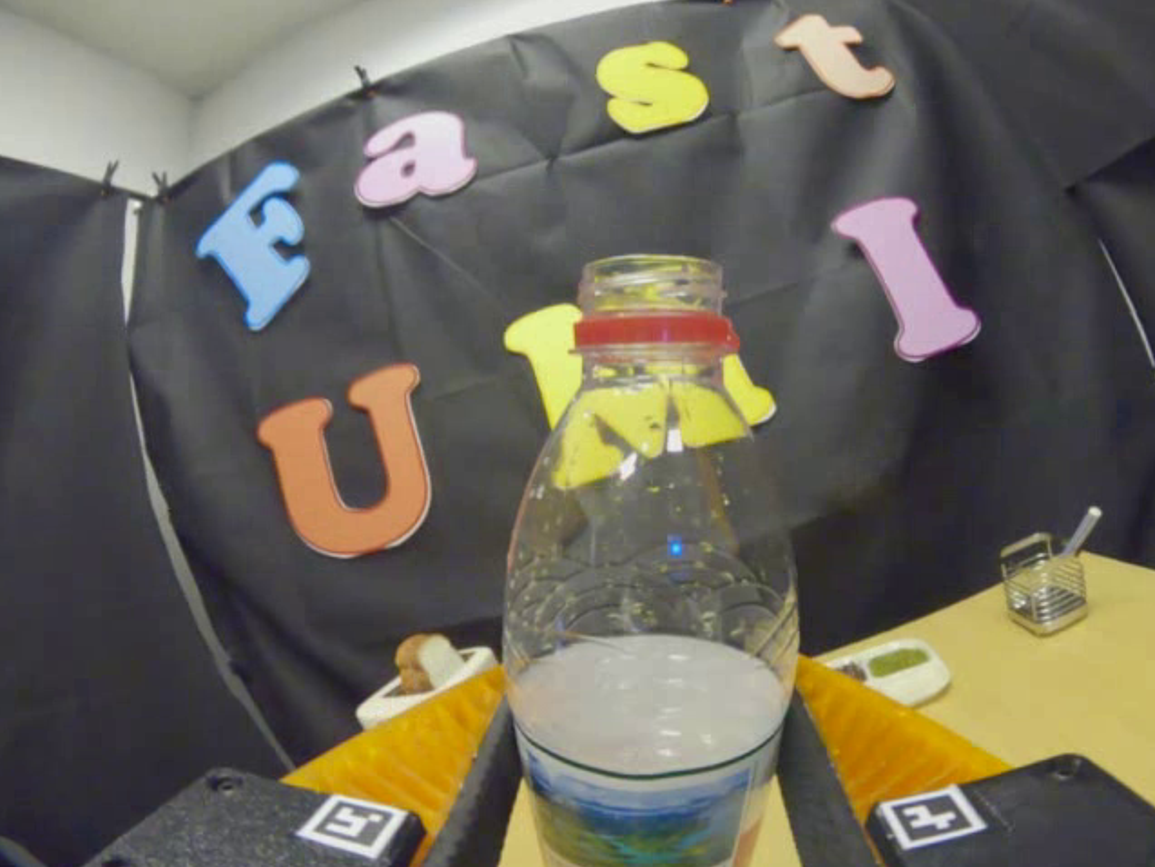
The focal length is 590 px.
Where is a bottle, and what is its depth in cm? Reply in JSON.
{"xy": [651, 615], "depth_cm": 9.4}
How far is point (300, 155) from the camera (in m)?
0.957
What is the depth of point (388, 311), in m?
0.897
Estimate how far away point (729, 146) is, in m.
0.907
